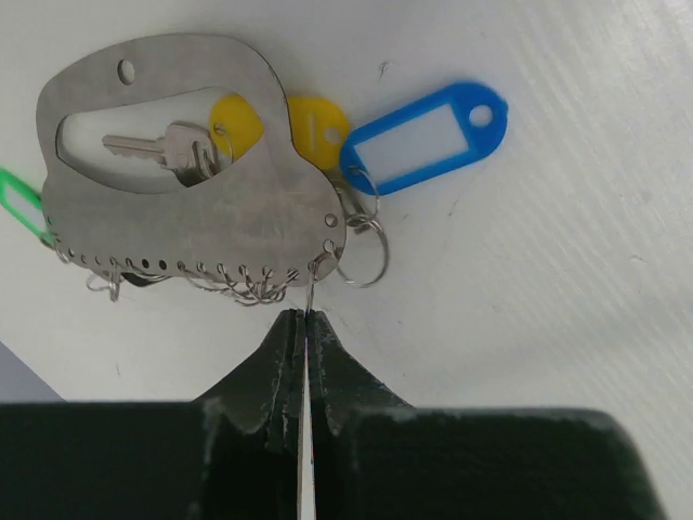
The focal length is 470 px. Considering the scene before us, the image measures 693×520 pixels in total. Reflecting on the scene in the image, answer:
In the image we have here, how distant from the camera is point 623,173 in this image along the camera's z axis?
12.5 centimetres

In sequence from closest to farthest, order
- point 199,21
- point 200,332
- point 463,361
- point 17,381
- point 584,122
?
point 584,122 < point 199,21 < point 463,361 < point 200,332 < point 17,381

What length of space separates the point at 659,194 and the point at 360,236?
0.09m

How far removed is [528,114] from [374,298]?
0.280ft

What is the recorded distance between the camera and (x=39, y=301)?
0.29 metres

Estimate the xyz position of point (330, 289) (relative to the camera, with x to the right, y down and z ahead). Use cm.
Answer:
(-0.7, 1.2, 18.7)

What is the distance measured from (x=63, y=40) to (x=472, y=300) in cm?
17.7

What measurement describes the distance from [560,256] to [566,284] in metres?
0.01

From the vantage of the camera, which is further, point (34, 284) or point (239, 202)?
point (34, 284)

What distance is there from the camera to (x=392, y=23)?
0.12 meters

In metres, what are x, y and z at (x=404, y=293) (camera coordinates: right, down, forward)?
(0.021, 0.012, 0.174)

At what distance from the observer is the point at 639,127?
11.7 centimetres

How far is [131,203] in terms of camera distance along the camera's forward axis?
17.6 centimetres

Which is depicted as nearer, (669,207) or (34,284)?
(669,207)

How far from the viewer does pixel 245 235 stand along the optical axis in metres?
0.16

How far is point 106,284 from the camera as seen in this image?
0.25 meters

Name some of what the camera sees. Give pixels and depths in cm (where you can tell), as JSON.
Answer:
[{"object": "blue tag", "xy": [421, 135], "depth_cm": 13.8}, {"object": "keyring", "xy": [205, 217]}, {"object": "green tag", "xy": [15, 198], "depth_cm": 22.7}, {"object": "keys", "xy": [164, 150], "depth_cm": 16.7}]

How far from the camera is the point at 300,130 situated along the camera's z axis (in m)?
0.15
